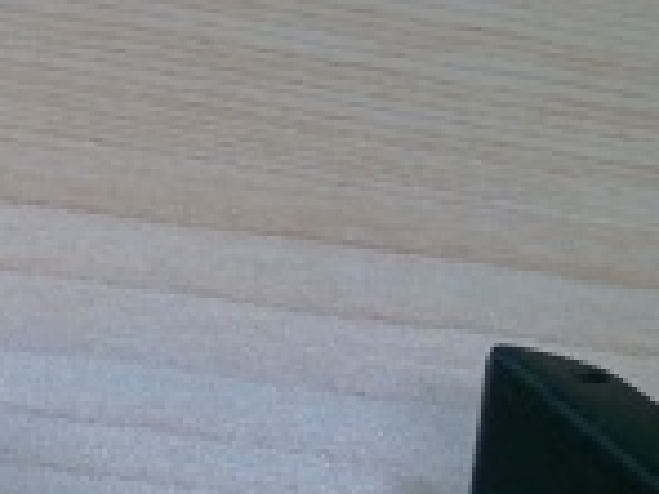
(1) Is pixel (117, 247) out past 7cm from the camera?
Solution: Yes
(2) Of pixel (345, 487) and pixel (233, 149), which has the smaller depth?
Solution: pixel (345, 487)
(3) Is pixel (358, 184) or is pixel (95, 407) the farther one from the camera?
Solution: pixel (358, 184)
